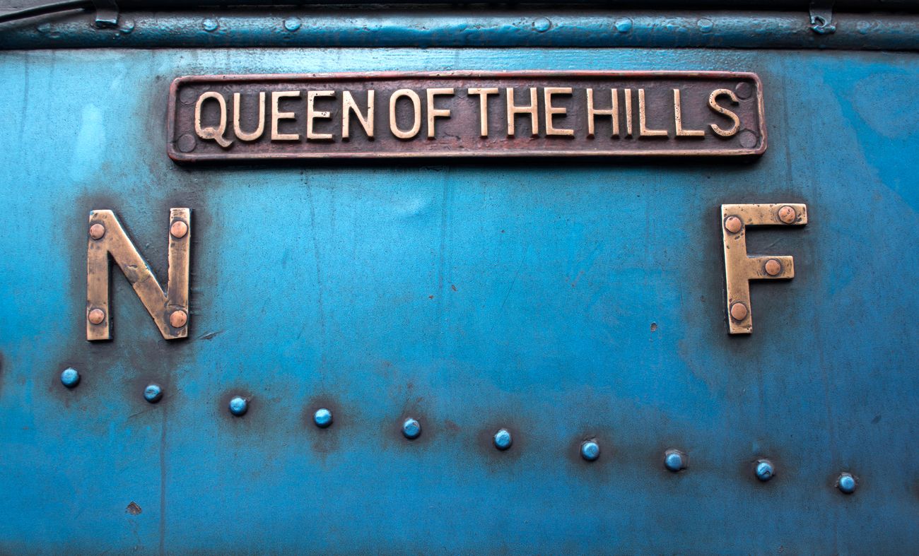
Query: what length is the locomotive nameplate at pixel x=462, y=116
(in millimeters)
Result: I'd guess 595 mm.
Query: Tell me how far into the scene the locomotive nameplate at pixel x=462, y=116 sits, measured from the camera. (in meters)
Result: I'd say 0.680 m.
